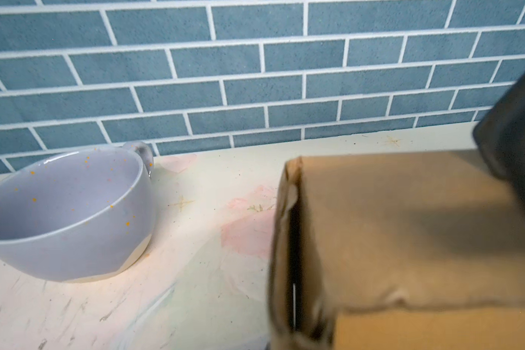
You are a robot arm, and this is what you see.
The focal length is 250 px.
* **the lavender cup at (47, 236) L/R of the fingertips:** Left
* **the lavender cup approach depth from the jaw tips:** 79 millimeters
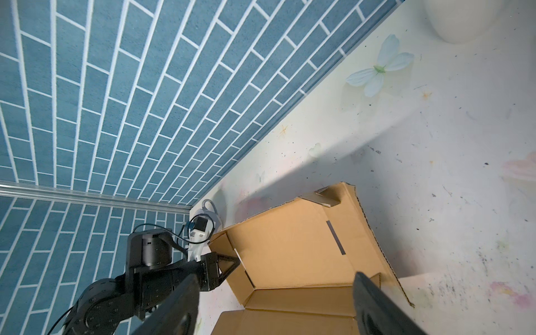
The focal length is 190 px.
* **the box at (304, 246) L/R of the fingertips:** Right
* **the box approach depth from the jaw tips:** 169 millimeters
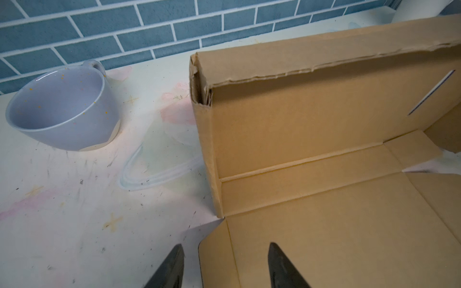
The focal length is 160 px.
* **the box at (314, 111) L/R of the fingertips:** Right
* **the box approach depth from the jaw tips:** 95 millimeters
